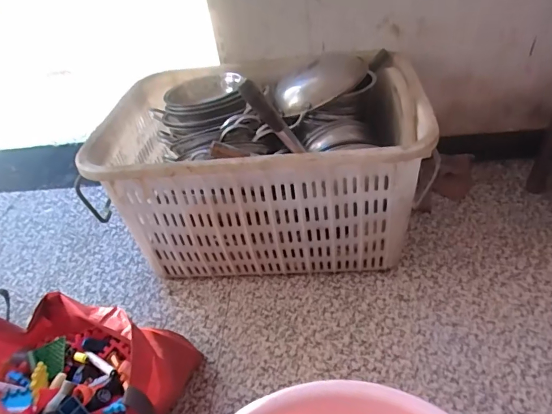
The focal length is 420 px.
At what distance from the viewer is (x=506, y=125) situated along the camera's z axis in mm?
1209

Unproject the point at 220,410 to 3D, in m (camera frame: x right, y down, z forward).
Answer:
(-0.105, 0.385, 0.790)

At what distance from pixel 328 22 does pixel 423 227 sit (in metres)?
0.590

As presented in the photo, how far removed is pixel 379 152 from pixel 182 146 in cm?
45.9

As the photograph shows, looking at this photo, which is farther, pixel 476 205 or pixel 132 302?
pixel 476 205

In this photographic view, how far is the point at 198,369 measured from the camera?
863 mm

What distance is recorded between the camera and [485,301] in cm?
89.1

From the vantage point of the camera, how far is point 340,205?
32.55 inches

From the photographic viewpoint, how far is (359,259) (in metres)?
0.945

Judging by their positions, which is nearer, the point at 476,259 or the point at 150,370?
the point at 150,370

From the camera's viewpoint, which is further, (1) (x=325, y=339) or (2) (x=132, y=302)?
(2) (x=132, y=302)

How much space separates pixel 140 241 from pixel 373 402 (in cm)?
61.6

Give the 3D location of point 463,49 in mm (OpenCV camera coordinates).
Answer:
(502, -421, 1100)

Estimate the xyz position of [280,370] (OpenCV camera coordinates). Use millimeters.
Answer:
(10, 328, 834)

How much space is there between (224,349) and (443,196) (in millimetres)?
736

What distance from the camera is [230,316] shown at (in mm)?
955

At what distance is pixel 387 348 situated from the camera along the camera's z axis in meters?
0.840

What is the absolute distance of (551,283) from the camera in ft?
2.979

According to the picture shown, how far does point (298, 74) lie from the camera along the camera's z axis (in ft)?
3.154

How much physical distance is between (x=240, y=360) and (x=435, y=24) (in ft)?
3.099

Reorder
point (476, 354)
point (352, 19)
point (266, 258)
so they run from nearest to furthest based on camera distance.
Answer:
point (476, 354), point (266, 258), point (352, 19)

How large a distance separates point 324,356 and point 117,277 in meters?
0.587

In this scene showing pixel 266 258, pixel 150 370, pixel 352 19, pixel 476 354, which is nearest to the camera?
pixel 150 370
